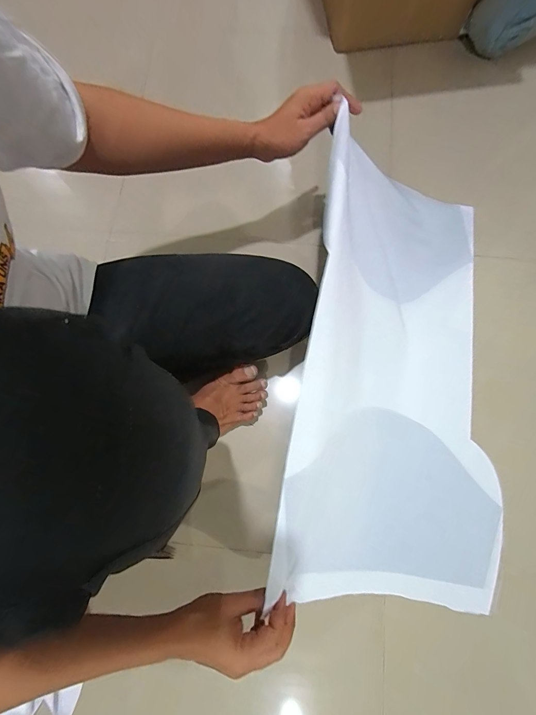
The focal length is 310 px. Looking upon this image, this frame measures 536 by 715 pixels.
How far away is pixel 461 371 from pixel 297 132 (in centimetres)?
54.2

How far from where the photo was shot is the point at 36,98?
28.5cm

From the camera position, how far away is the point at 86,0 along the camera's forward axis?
141.0cm

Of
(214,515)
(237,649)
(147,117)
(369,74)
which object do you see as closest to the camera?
(237,649)

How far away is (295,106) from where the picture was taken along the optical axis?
0.479m

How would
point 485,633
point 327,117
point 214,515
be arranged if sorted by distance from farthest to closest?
point 485,633, point 214,515, point 327,117

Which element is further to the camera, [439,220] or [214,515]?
[439,220]

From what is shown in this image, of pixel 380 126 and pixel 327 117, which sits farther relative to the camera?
pixel 380 126

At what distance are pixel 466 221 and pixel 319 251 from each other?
32.6 centimetres

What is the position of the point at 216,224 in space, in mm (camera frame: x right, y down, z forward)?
(-112, -291, 725)

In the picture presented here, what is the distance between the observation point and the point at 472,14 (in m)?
0.774

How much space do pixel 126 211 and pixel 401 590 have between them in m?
0.888

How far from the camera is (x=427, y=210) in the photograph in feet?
2.177

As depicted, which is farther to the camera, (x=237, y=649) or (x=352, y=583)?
(x=352, y=583)

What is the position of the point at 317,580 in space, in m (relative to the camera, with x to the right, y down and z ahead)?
(0.074, 0.335, 0.443)

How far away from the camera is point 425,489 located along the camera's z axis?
1.881ft

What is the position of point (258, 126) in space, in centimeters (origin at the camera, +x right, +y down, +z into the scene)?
(-1.3, -33.3, 48.5)

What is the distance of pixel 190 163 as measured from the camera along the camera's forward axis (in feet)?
1.584

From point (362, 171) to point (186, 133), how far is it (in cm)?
27.5

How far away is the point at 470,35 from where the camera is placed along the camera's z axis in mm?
775

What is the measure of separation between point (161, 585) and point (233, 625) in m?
0.202

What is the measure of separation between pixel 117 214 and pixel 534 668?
4.309ft

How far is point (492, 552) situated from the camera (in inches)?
19.62
